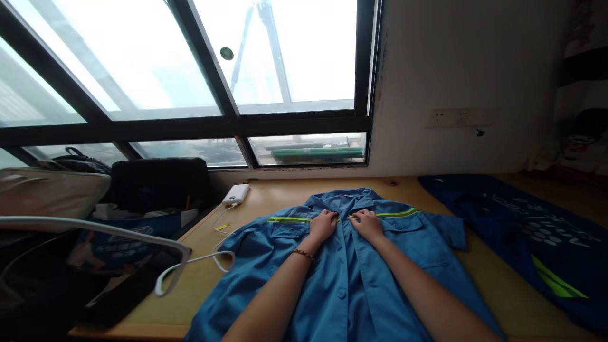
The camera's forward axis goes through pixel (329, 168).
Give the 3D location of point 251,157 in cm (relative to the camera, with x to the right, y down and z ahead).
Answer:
(-37.9, -7.3, 71.5)

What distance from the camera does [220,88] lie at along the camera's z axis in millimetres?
546

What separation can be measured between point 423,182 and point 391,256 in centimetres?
48.7

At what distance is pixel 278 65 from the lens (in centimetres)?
95.4

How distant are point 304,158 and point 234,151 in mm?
546

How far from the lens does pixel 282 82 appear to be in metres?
1.022

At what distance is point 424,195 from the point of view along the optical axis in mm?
582

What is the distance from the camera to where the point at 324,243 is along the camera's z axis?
38.4 cm

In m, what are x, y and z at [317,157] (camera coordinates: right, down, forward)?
(-0.063, -0.076, 0.771)

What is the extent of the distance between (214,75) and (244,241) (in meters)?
0.717

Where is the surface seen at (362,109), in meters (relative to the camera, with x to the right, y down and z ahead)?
(0.132, -0.319, 0.600)

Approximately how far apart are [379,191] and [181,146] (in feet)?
4.694

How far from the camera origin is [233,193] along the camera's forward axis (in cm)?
62.2

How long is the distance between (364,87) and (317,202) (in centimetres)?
58.8

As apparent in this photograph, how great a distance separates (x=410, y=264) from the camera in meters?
0.302

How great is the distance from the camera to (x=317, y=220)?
1.408 feet

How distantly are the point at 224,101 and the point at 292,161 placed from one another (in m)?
0.423

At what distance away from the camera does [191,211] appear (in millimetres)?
715
